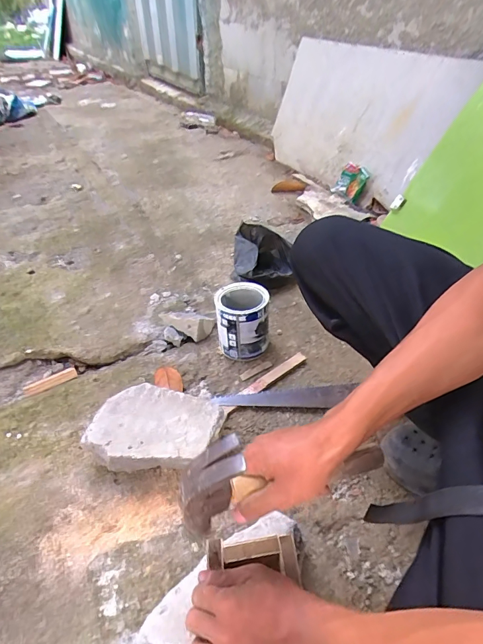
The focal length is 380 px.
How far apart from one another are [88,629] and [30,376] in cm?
52.2

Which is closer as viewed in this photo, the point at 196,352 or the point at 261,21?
the point at 196,352

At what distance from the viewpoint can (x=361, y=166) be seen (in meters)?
1.367

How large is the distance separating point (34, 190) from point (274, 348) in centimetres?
119.2

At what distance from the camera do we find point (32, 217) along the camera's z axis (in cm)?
127.1

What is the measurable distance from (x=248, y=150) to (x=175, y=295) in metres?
1.198

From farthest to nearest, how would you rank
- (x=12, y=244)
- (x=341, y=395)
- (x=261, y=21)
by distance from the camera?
(x=261, y=21) > (x=12, y=244) > (x=341, y=395)

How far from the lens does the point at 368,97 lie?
4.582ft

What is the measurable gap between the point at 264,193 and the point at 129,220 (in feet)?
1.733

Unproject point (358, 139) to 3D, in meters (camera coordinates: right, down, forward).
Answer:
(0.443, -0.694, 1.430)

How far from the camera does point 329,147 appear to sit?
1.544 m

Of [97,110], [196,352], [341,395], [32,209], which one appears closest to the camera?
[341,395]

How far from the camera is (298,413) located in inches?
27.74

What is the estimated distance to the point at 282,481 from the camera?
13.52 inches

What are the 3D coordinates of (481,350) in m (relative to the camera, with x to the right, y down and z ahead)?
(0.220, 0.026, 0.347)

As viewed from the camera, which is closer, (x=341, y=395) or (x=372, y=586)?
(x=372, y=586)

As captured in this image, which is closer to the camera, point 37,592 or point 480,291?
point 480,291

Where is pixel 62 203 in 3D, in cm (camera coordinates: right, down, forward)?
(-64.6, -42.6, 136.1)

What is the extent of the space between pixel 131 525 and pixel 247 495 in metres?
0.287

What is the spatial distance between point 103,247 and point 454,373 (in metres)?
1.052

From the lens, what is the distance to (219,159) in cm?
174.3

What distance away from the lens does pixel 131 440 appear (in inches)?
22.77

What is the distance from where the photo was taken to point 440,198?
940mm
